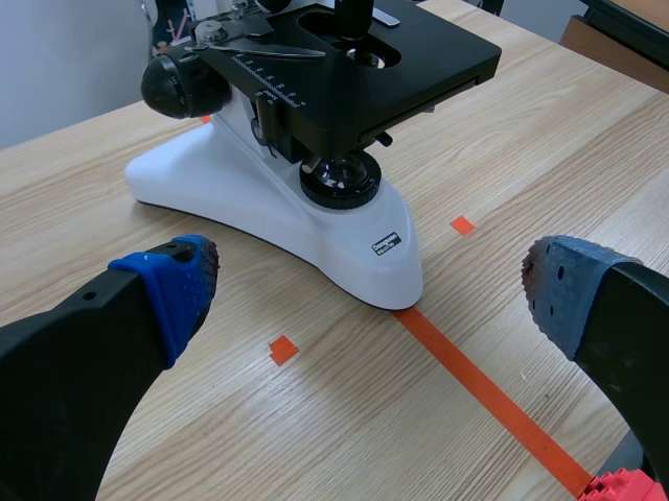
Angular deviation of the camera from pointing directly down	38°
